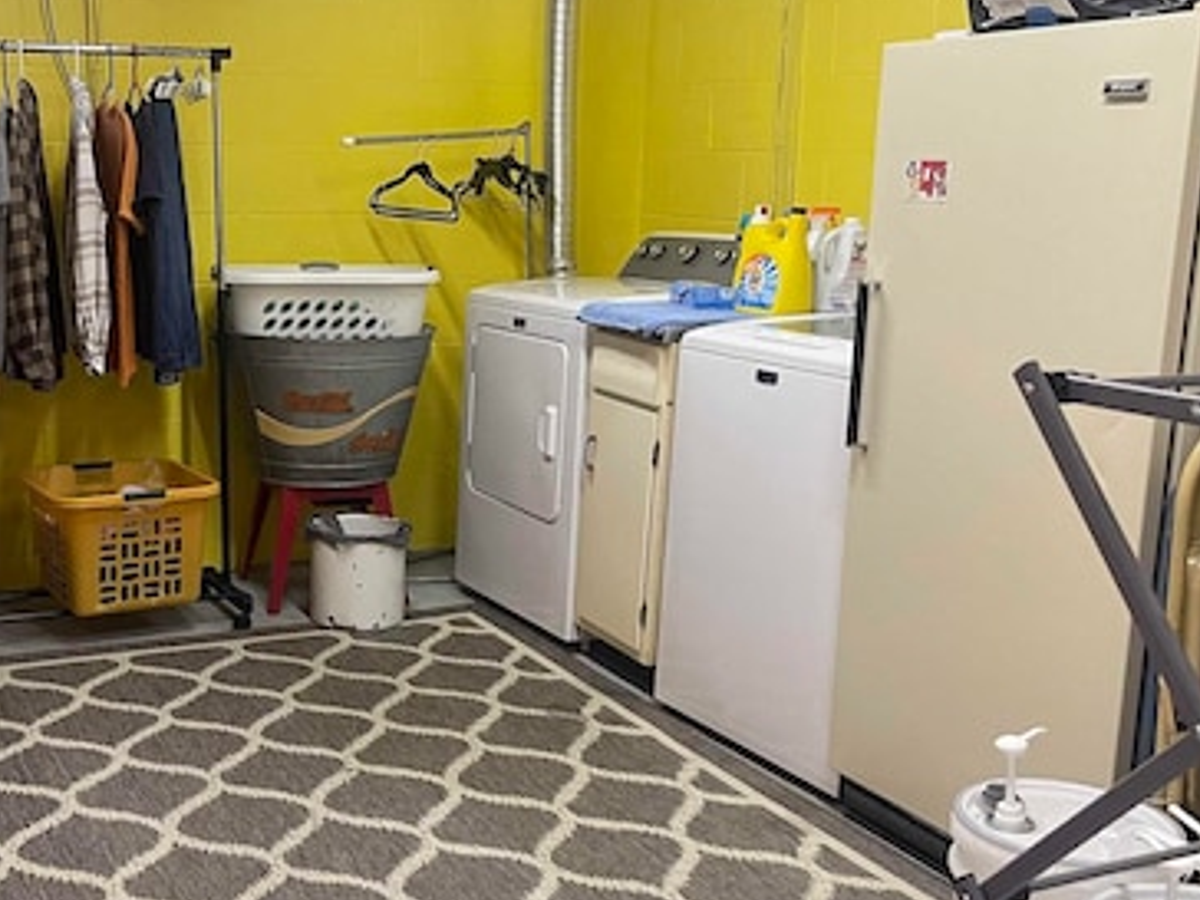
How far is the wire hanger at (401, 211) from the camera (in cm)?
456.6
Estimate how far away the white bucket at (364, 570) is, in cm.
406.6
